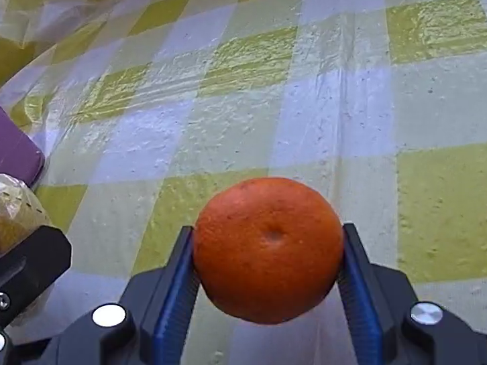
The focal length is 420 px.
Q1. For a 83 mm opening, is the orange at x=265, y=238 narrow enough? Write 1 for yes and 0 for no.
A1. 1

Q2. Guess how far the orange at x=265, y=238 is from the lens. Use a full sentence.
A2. From where the picture was taken, the orange at x=265, y=238 is about 10.0 cm away.

